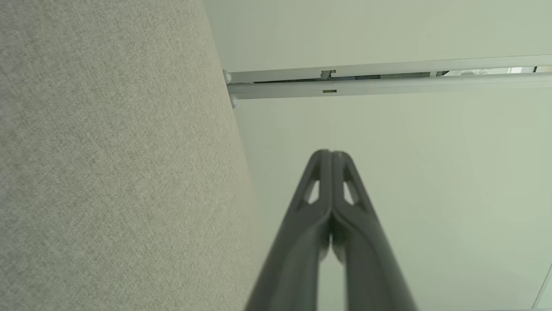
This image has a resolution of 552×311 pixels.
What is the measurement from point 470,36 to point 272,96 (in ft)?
1.557

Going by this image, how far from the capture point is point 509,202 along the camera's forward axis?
867 millimetres

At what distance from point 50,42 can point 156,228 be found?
15.0cm

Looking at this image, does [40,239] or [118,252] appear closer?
[40,239]

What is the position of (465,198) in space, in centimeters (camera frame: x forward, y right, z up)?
(89.5, 54.0, -12.2)

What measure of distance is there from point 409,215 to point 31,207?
3.187 feet

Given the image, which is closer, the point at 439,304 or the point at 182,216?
the point at 182,216

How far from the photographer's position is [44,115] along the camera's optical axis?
0.603ft

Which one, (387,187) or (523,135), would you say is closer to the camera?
(523,135)

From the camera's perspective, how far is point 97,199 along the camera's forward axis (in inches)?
8.60

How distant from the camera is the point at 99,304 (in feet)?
0.724

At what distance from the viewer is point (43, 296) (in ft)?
0.608

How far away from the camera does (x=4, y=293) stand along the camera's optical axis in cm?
16.6

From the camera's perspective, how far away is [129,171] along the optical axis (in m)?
0.246

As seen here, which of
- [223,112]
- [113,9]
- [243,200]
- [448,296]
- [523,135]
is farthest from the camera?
[448,296]

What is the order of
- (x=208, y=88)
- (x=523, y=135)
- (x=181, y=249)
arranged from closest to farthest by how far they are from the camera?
(x=181, y=249)
(x=208, y=88)
(x=523, y=135)

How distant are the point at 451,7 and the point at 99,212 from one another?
69.9 centimetres

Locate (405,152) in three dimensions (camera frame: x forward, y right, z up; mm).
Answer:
(855, 345, 10)

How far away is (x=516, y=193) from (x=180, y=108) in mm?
930

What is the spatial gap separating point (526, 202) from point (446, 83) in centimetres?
45.9

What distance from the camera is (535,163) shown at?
2.559 feet

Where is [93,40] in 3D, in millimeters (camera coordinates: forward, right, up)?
(214, -111, 71)

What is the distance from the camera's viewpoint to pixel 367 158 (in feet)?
2.957
